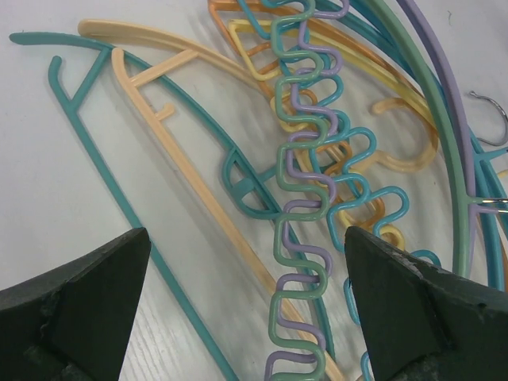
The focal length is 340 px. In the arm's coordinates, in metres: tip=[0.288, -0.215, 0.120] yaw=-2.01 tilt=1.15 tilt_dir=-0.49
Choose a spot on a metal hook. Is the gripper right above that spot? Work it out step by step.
Metal hook: at (501, 142)
Spot straight below the gripper: (232, 255)
Offset right in the picture ≈ 0.239 m
Offset up in the picture ≈ 0.099 m
Picture right, in the arm's axes = (cos(yaw), sin(yaw)) = (cos(-2.01), sin(-2.01)) = (-0.425, -0.905)
Picture up, in the arm's axes = (-sin(yaw), cos(yaw)) = (0.905, -0.425)
Move = offset right × picture right + offset up × picture up = 0.239 × (-0.425, -0.905) + 0.099 × (0.905, -0.425) = (-0.012, -0.258) m
Goal = tip + move = (0.288, -0.215) + (-0.012, -0.258) = (0.276, -0.473) m
Length of the move = √((-0.012)² + (-0.258)²) = 0.258 m
Lined up (within 0.02 m)? 0.258 ≥ 0.02, so no
